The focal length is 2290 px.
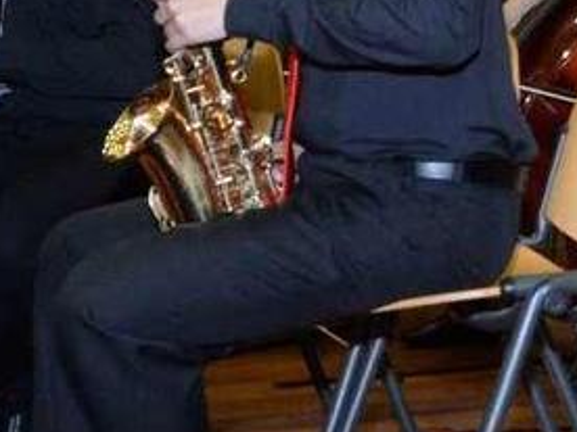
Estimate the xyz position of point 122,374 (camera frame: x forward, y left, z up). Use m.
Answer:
(2.54, 0.18, -0.17)

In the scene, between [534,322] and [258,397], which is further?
[258,397]

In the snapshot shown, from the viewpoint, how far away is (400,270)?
2.56 meters

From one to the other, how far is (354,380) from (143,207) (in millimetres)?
403

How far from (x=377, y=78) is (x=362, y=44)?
15cm

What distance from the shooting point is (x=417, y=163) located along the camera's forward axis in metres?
2.57

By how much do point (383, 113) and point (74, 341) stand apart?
16.7 inches

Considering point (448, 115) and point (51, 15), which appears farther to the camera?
point (51, 15)

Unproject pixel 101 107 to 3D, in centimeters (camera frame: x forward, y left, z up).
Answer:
(399, 32, 19)

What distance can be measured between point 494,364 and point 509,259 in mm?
2382

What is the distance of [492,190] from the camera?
2.61 meters

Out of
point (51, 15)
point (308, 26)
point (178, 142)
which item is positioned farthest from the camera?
point (51, 15)

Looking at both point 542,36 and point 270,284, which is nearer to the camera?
point 270,284

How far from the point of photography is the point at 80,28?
3.97 meters

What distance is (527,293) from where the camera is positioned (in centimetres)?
259

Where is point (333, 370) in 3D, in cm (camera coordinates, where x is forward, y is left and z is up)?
(503, -10, -34)

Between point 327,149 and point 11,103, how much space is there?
1.52m

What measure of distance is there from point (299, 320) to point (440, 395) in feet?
7.04

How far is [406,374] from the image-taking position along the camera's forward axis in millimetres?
4912

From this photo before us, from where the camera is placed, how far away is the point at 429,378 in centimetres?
487

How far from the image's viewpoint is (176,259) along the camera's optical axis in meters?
2.51

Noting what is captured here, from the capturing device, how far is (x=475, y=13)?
2.48 m

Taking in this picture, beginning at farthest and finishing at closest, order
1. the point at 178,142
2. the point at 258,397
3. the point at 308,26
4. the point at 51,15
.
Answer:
the point at 258,397, the point at 51,15, the point at 178,142, the point at 308,26
